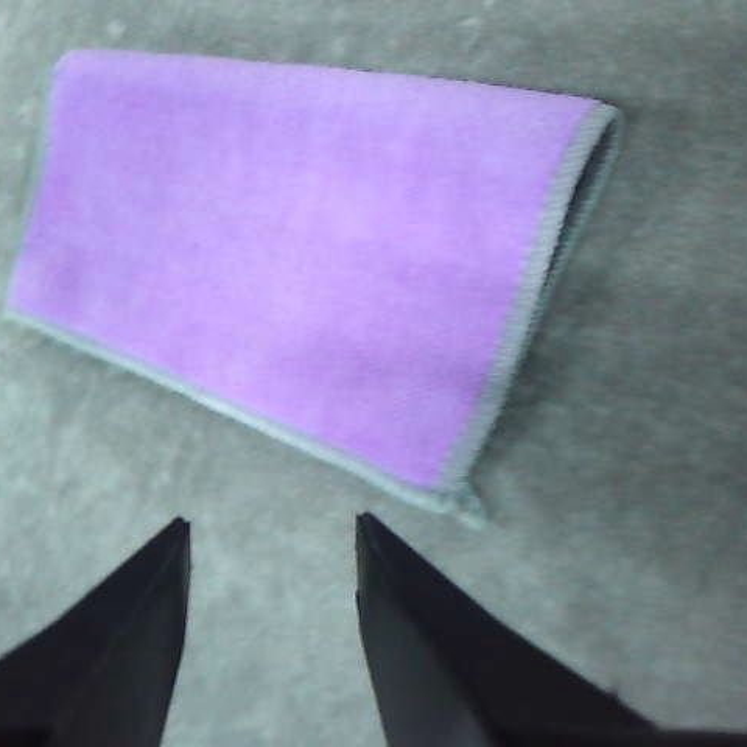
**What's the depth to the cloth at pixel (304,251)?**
0.243 meters

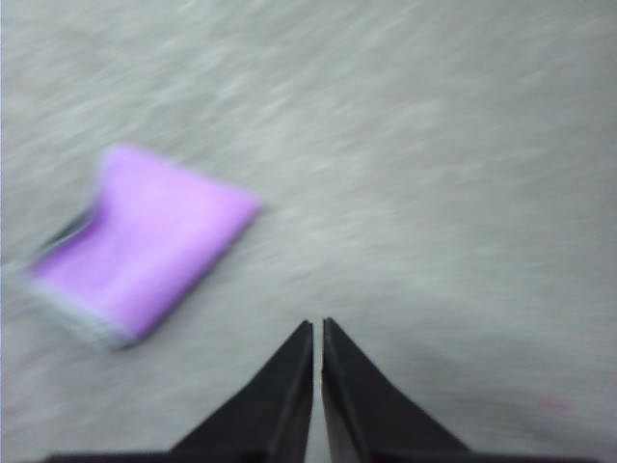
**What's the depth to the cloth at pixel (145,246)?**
0.306 meters

